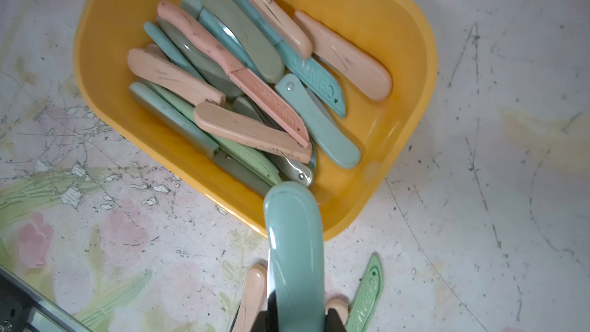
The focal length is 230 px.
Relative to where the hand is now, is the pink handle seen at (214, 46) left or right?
left

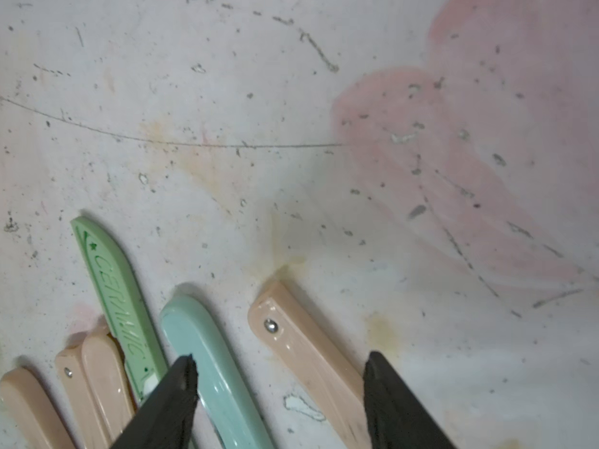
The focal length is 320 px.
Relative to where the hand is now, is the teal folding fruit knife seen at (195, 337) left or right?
left

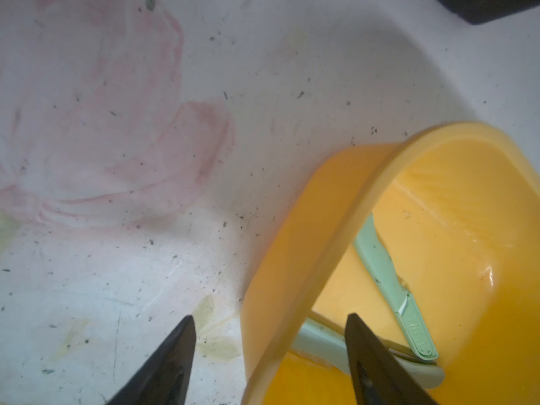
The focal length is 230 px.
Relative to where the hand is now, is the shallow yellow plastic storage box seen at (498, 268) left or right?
right

